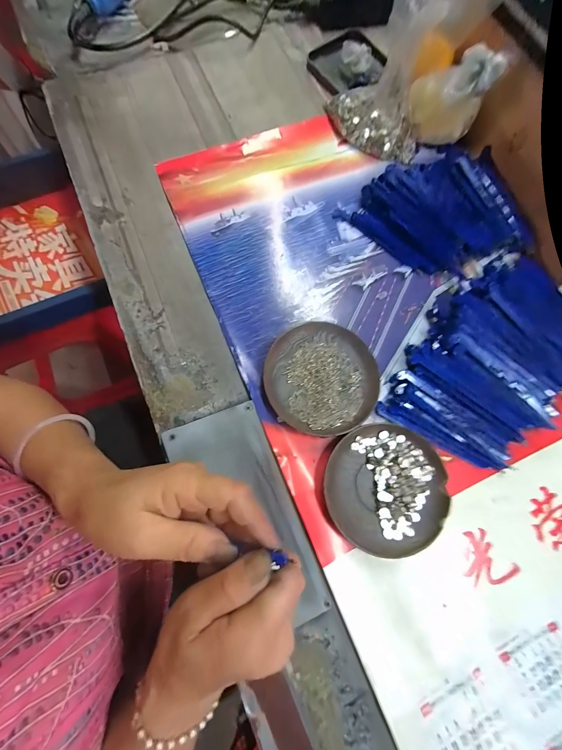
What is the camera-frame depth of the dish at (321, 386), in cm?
29.8
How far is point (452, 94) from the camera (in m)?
0.306
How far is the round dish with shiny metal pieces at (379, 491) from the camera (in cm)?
27.3
